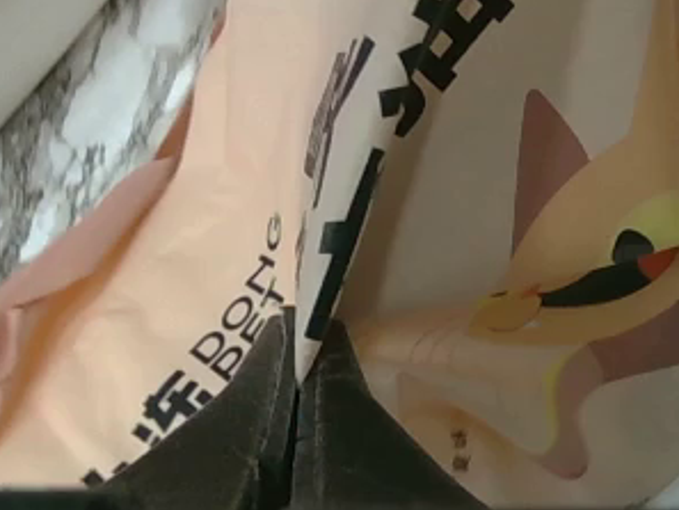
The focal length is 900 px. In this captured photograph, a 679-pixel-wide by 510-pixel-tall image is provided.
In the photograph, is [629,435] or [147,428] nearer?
[147,428]

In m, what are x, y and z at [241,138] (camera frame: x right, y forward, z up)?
(-0.020, 0.178, 0.023)

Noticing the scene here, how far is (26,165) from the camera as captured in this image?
1.351 ft

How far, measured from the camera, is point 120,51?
384 millimetres

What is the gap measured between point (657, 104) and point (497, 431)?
0.067 m

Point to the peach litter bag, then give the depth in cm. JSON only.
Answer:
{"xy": [524, 106], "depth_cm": 13.7}

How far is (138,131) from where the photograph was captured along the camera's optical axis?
0.375 metres

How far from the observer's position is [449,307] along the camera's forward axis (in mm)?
157

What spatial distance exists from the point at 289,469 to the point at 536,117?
7.4 cm

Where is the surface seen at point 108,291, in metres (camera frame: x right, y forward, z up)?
(-0.046, 0.180, -0.007)

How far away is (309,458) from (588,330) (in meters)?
0.106

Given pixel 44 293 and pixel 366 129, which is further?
pixel 44 293

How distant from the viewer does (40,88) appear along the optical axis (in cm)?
41.0

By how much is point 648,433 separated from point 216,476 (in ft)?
0.445

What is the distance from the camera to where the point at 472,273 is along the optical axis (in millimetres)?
153

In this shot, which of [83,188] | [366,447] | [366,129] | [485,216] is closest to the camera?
[366,447]

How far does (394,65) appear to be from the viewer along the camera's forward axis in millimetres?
117

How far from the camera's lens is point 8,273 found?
0.414m
